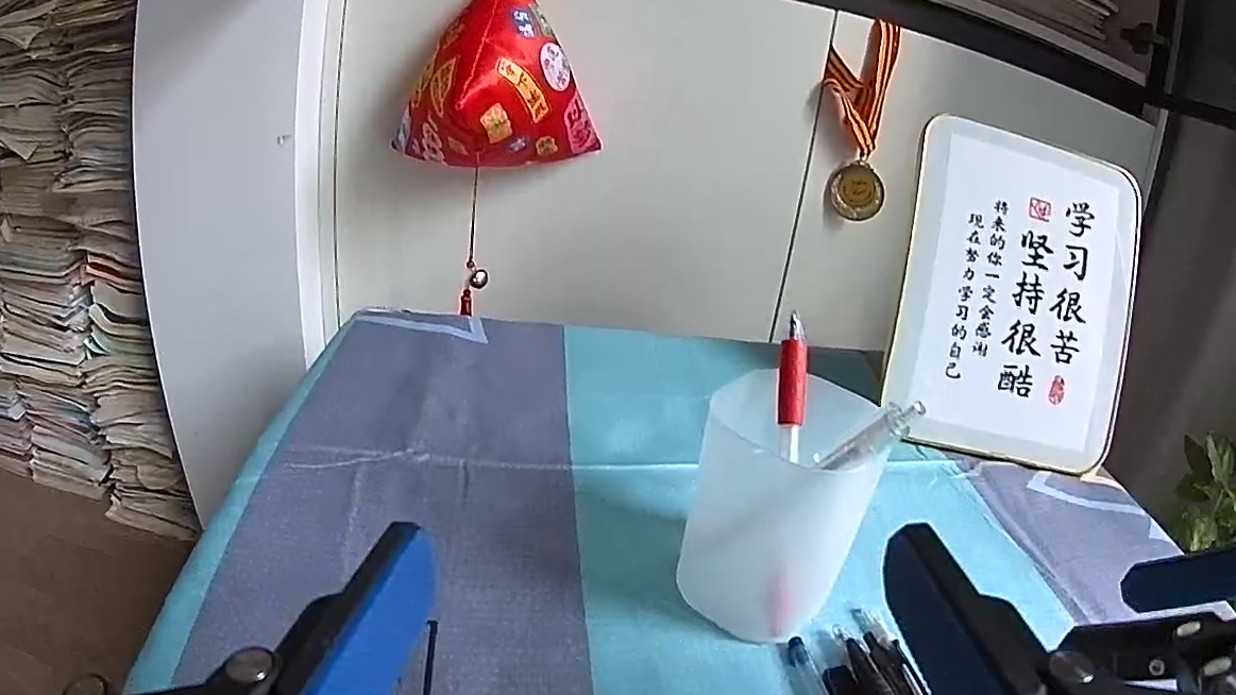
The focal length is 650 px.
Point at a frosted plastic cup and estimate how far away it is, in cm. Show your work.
Position in the image: (768, 534)
Edge pixels: (695, 491), (859, 524)
Apparent size = √((859 - 695)² + (524 - 491)²) = 167 px
Real size ≈ 6.6 cm
Distance = focal length · real size / apparent size = 650 · 6.6 / 167 = 25.7 cm
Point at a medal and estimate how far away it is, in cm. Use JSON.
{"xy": [857, 188], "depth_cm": 70.1}
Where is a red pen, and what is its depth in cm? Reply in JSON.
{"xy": [792, 356], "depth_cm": 27.5}
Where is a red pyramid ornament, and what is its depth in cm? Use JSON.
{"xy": [496, 97], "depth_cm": 48.7}
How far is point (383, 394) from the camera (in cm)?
38.3
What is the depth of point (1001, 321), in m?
0.424
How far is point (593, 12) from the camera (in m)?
0.593
